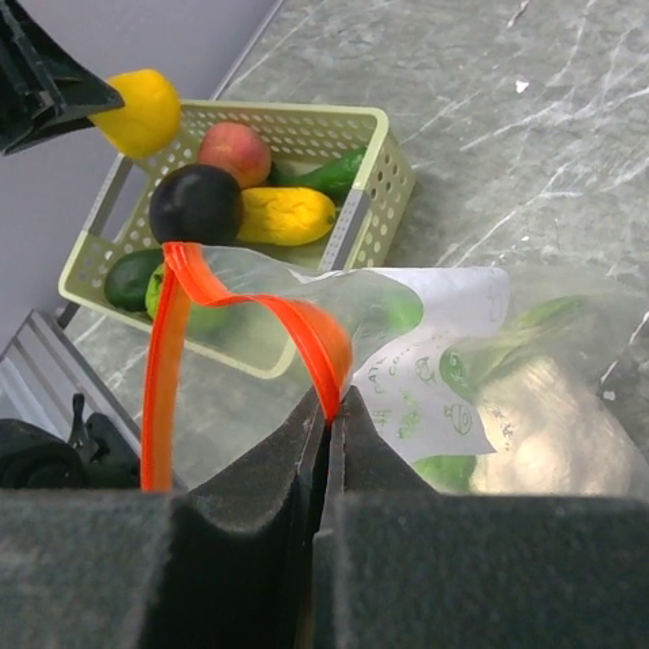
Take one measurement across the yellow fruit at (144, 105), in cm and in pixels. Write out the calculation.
Real span ≈ 6.9 cm
Endpoints: (108, 141), (168, 82)
Span in the image = √((168 - 108)² + (141 - 82)²) = 84 px
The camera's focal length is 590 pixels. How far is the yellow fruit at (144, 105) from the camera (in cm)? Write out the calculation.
Depth = focal length × real span / span in the image = 590 × 6.9 / 84 = 48.5 cm
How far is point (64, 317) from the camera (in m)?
0.697
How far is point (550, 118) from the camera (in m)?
0.450
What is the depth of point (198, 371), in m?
0.541
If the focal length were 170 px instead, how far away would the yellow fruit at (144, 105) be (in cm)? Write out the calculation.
Depth = focal length × real span / span in the image = 170 × 6.9 / 84 = 14.0 cm
